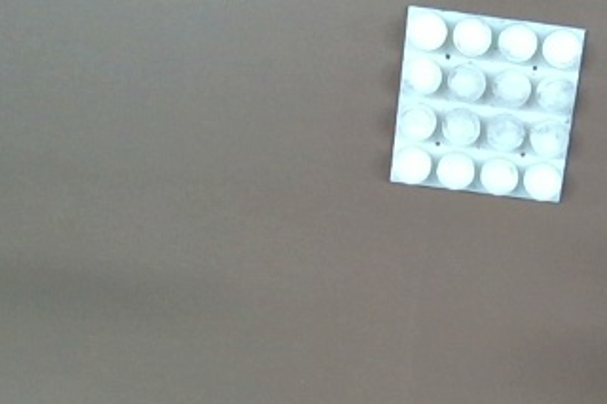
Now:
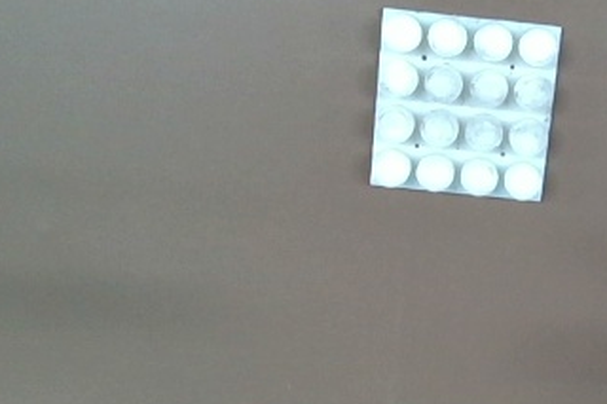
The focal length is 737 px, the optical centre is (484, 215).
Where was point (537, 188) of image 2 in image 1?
[556, 189]
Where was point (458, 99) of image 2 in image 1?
[480, 98]
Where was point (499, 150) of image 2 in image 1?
[520, 151]
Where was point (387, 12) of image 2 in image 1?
[413, 10]
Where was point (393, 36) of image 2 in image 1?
[418, 34]
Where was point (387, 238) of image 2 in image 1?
[405, 234]
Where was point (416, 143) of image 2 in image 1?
[437, 141]
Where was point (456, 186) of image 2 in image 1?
[476, 185]
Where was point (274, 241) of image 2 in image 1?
[292, 235]
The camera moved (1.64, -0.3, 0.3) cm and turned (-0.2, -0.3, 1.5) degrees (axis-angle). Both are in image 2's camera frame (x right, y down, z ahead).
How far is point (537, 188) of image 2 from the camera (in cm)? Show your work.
Match in image 1: (556, 189)
Lens distortion: small
Corrected for the turn = (556, 189) rotated by (0.2, 0.3, -1.5) degrees = (559, 184)
Parallax in x = 559 - 537 = 22 px
Pixels from centre = 559 - 484 = 75 px
Depth = (focal length × move right - pixels from centre × move ahead) / parallax = (737 × 1.64 - 75 × 0.3) / 22 = (1208.68 - 22.5) / 22 = 1186.18 / 22 = 53.9 cm
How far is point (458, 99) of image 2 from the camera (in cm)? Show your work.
Match in image 1: (480, 98)
Lens distortion: small
Corrected for the turn = (480, 98) rotated by (0.2, 0.3, -1.5) degrees = (481, 95)
Parallax in x = 481 - 458 = 23 px
Pixels from centre = 481 - 484 = -3 px
Depth = (focal length × move right - pixels from centre × move ahead) / parallax = (737 × 1.64 - (-3) × 0.3) / 23 = (1208.68 - (-0.9)) / 23 = 1209.58 / 23 = 52.6 cm
